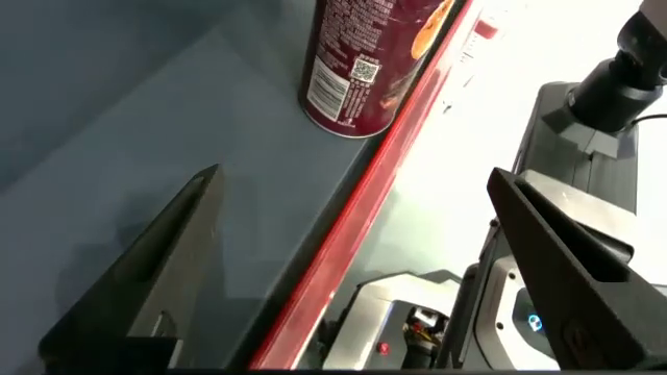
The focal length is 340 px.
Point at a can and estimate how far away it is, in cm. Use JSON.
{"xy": [373, 35], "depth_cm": 15.2}
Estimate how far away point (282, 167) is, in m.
0.203
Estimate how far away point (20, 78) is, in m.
0.199
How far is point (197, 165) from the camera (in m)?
0.194
